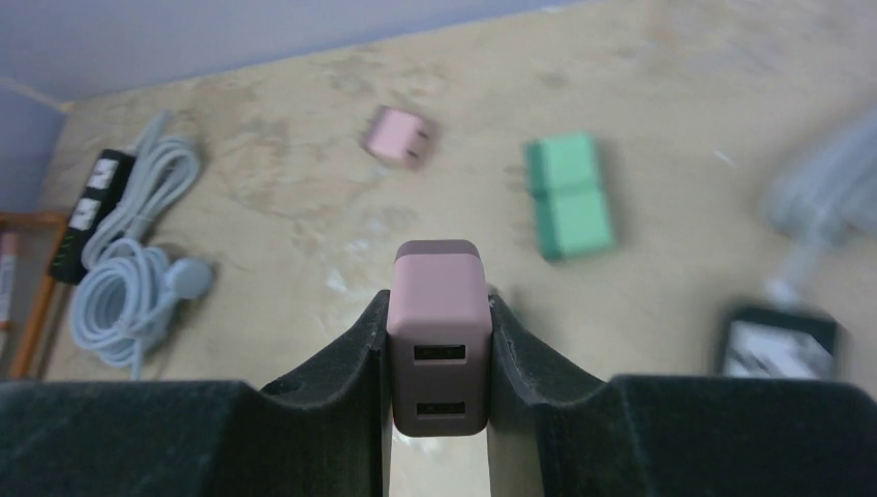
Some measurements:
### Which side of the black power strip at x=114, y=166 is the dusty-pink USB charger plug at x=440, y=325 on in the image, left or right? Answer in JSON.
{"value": "right"}

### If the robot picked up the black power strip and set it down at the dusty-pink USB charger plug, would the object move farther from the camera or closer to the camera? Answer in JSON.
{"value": "closer"}

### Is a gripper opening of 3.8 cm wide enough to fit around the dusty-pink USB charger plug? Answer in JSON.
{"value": true}

